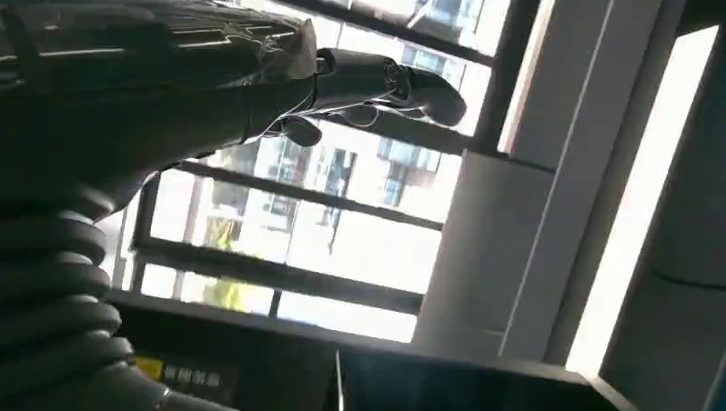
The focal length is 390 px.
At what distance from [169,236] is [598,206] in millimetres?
2077

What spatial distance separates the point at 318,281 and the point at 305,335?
161.6cm

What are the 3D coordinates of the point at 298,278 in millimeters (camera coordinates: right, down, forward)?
(-335, 384, 2032)

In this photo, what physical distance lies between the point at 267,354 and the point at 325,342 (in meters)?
0.066

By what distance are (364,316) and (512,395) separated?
162.4 cm

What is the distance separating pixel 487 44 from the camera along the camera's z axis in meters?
1.866

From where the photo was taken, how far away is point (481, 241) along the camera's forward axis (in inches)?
74.42

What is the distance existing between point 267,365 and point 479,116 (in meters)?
1.723

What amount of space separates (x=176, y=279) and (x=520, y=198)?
1799 millimetres

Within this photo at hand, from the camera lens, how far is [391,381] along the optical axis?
45.2cm

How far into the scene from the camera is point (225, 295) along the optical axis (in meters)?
2.032

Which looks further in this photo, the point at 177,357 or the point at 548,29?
the point at 548,29

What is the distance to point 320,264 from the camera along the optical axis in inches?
81.17

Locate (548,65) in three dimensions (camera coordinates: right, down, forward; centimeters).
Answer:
(86.1, -65.0, 179.0)

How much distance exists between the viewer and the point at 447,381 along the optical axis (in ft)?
1.489

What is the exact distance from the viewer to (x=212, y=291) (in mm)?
2030

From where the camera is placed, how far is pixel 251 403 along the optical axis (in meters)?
0.443

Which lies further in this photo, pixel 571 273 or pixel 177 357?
pixel 571 273

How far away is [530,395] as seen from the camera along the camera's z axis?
458 millimetres

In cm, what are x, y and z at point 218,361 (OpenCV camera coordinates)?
(-16.3, 17.6, 43.5)
